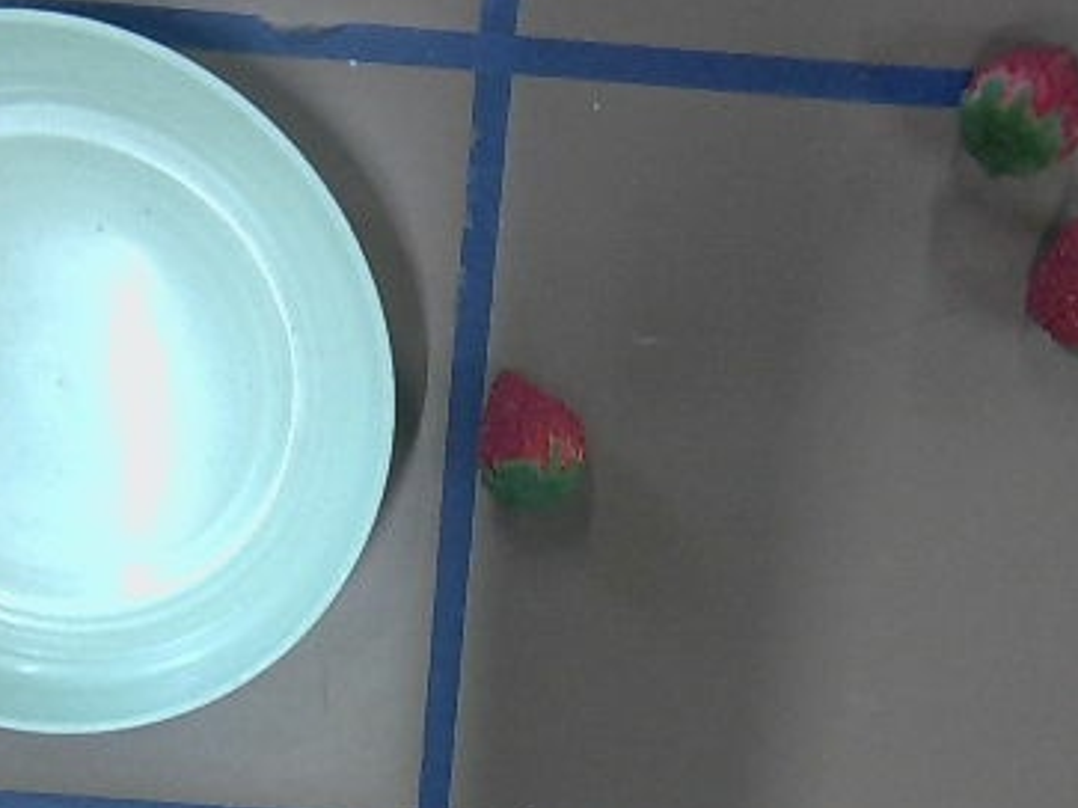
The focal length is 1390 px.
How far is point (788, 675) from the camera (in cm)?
42.8
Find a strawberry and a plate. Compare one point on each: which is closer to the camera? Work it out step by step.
Strawberry: pixel (1026, 102), depth ≈ 34.7 cm
Plate: pixel (37, 343), depth ≈ 39.4 cm
Depths: 34.7 < 39.4
Closer: strawberry
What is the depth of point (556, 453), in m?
0.378
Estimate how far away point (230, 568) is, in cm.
40.8
